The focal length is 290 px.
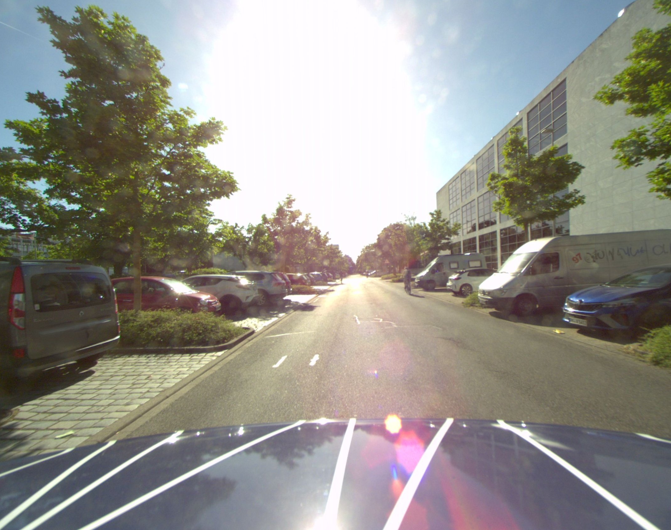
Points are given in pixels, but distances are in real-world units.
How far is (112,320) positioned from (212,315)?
3701 mm

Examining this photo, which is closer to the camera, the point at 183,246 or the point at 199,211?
the point at 199,211

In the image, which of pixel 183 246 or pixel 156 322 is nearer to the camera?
pixel 156 322

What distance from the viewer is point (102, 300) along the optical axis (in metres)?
5.12

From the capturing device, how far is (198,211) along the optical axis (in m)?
7.50

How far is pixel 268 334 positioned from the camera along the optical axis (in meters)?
8.21

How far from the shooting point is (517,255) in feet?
31.2

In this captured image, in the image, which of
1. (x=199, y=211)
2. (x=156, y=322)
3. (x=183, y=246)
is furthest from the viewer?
(x=183, y=246)

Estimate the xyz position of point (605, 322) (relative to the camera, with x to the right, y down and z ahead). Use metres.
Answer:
(5.34, 1.15, 5.31)

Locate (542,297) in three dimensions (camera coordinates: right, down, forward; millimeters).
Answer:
(6256, 975, 8250)

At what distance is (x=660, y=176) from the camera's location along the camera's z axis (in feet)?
16.2

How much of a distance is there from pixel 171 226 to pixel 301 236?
12667 mm

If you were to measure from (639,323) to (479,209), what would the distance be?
3302 cm

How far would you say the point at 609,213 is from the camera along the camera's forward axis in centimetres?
1647

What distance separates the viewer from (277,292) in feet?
44.0

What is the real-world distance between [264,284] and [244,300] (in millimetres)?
2592

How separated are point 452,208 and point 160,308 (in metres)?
43.6

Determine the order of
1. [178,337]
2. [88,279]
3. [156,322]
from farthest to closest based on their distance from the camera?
[156,322] > [178,337] > [88,279]

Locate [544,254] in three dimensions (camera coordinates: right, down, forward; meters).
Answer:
(6.29, -0.30, 8.26)

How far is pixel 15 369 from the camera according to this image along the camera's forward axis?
389cm

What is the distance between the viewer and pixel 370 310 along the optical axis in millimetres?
10997

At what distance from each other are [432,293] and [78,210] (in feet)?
72.3
